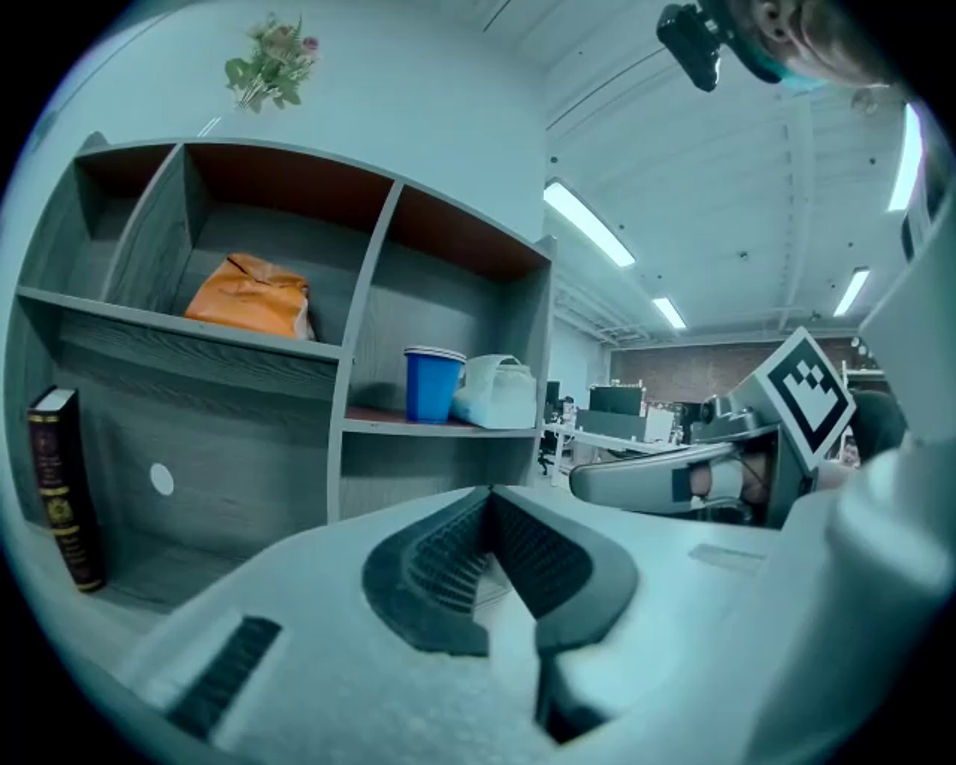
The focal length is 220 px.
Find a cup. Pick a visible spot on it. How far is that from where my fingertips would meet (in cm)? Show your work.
Where the fingertips would meet: at (496, 484), depth ~ 11.0 cm
Cup: at (435, 384), depth ~ 25.6 cm
Ahead = object depth - fingertip depth = 25.6 - 11.0 = 14.6 cm
Right of the fingertips ~ -6.1 cm
Down from the fingertips ~ -4.9 cm
Total distance = sqrt(ahead**2 + right**2 + down**2) = sqrt(14.6**2 + (-6.1)**2 + (-4.9)**2) = 16.6 cm
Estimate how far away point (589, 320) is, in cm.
410.4
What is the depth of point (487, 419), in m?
0.262
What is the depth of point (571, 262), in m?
2.583
